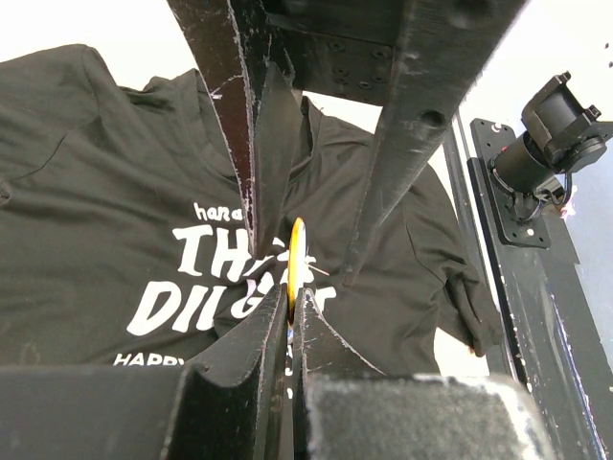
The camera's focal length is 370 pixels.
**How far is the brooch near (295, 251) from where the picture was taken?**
Around 5.5 in.

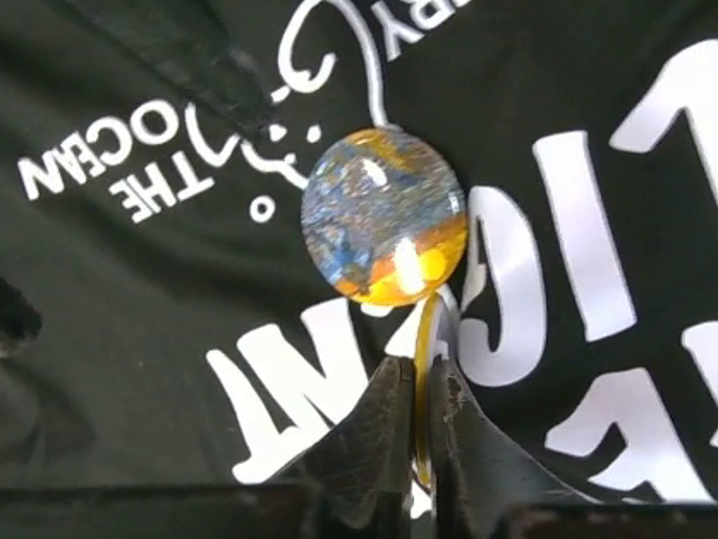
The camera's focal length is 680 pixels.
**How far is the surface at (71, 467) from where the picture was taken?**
Around 9.8 in.

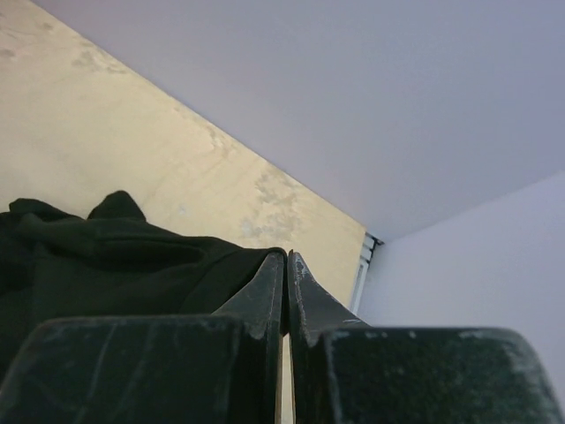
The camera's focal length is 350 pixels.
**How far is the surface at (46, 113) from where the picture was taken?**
Around 19.2 in.

